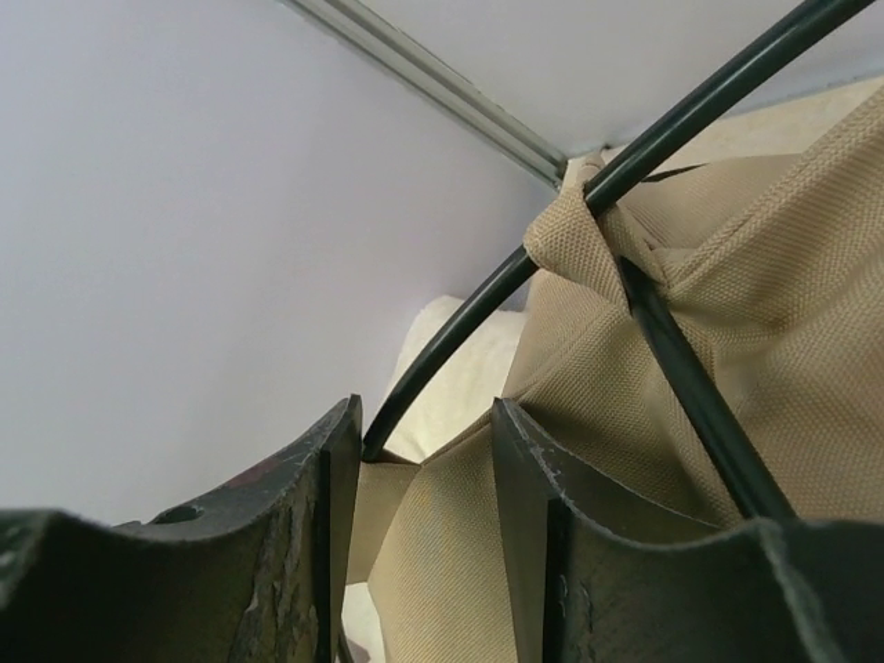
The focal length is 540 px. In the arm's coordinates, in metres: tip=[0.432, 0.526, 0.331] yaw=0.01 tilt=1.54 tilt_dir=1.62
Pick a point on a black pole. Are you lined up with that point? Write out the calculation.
Black pole: pixel (663, 140)
Going straight down, the gripper lands at: (462, 423)
Error right in the picture ≈ 0.087 m
Error up in the picture ≈ 0.006 m
Picture right, in the arm's axes = (cos(yaw), sin(yaw)) = (cos(0.01), sin(0.01)) = (1.000, 0.010)
Picture up, in the arm's axes = (-sin(yaw), cos(yaw)) = (-0.010, 1.000)
Move = error right * picture right + error up * picture up = 0.087 * (1.000, 0.010) + 0.006 * (-0.010, 1.000) = (0.087, 0.007) m
New position = tip + move = (0.432, 0.526) + (0.087, 0.007) = (0.519, 0.533) m
Length of the move = sqrt(0.087^2 + 0.007^2) = 0.087 m
Lined up (within 0.02 m)? 0.087 >= 0.02, so no
